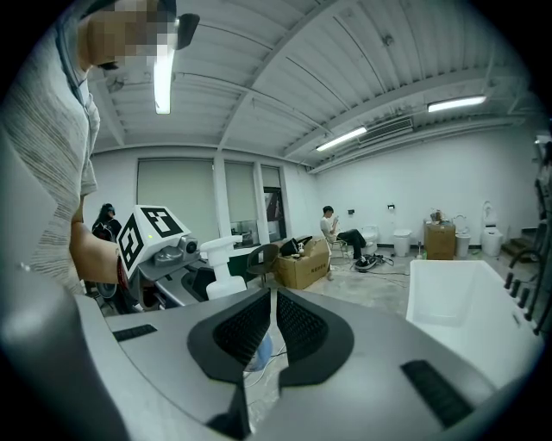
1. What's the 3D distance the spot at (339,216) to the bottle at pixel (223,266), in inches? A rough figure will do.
169in
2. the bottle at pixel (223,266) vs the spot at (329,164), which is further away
the spot at (329,164)
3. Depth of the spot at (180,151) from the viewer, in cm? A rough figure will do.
210cm
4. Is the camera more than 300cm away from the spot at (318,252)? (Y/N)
N
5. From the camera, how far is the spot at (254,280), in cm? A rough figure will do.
228cm
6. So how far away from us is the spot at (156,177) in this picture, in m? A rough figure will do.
2.02m
